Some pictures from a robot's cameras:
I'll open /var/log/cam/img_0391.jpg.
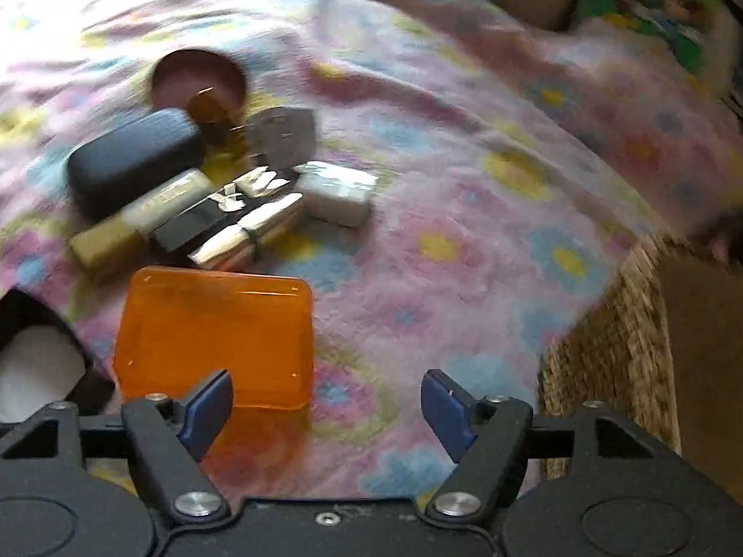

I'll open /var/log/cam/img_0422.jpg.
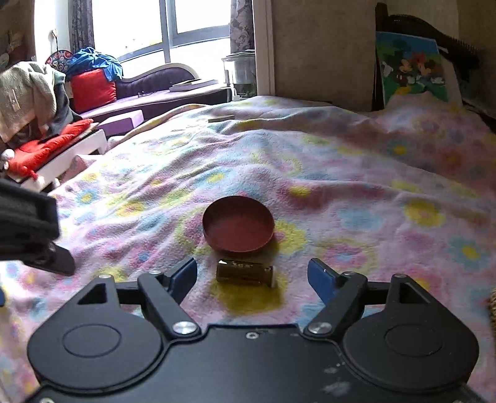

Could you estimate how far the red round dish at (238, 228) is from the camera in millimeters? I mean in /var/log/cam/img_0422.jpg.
~240 mm
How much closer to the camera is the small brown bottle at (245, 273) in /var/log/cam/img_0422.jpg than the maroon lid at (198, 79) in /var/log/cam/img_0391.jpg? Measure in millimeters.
97 mm
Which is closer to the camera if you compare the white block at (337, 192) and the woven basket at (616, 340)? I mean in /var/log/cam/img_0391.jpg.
The woven basket
